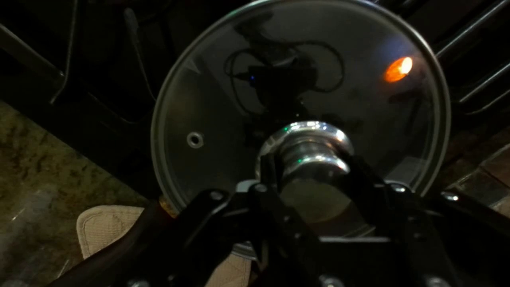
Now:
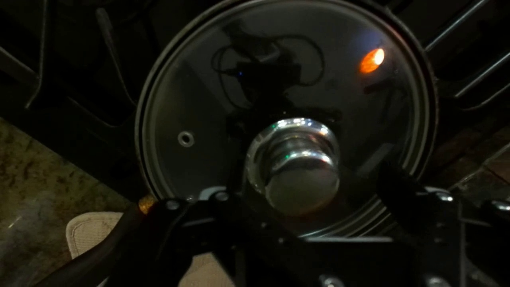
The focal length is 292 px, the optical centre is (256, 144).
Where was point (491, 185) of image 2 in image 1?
[486, 185]
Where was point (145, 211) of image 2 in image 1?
[165, 207]
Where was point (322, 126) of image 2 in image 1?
[338, 131]
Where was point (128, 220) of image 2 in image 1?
[150, 215]
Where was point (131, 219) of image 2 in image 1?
[152, 214]
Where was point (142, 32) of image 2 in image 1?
[161, 32]
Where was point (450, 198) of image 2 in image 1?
on the gripper
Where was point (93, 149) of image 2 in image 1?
[107, 144]
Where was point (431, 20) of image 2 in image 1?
[437, 28]
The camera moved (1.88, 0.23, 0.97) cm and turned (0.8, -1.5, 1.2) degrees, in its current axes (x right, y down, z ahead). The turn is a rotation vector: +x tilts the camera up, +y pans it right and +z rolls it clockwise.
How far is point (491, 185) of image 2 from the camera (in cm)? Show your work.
In image 1: (486, 185)
Lens distortion: small
Without the rotation = (486, 185) rotated by (-0.8, 1.5, -1.2) degrees = (500, 185)
Disparity in x = 500 − 491 = 9 px, too small to triangulate
Estimated depth ≈ 33.4 cm
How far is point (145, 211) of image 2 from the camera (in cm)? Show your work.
In image 1: (165, 207)
Lens distortion: small
Without the rotation = (165, 207) rotated by (-0.8, 1.5, -1.2) degrees = (174, 213)
Disparity in x = 174 − 145 = 29 px
Pixels from centre = 174 − 256 = -82 px
Depth = (focal length × move right − pixels from centre × move ahead) ÷ disparity = (292 × 1.88 − (-82) × 0.97) ÷ 29 = (548.96 − (-79.54)) ÷ 29 = 628.5 ÷ 29 = 21.7 cm
